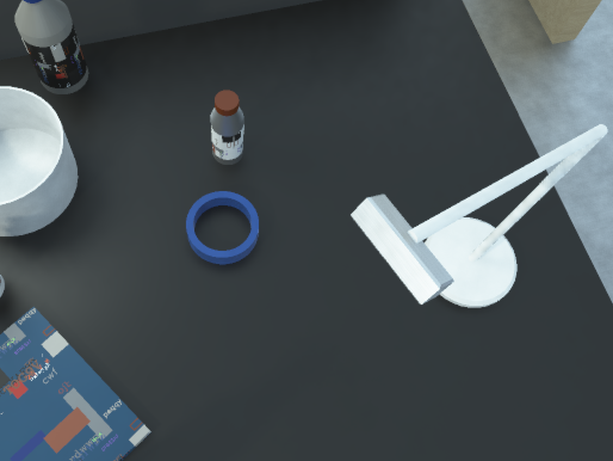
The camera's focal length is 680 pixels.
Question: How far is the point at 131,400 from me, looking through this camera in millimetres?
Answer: 804 millimeters

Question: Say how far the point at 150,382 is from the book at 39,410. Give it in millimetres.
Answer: 128 millimeters

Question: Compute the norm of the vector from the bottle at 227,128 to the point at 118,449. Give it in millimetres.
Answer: 405 millimeters

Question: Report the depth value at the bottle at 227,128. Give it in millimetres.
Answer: 857 millimeters

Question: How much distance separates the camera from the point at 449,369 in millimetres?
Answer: 855 millimeters

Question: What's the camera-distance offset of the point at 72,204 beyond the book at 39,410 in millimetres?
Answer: 120 millimeters

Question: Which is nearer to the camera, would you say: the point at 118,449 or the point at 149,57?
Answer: The point at 118,449

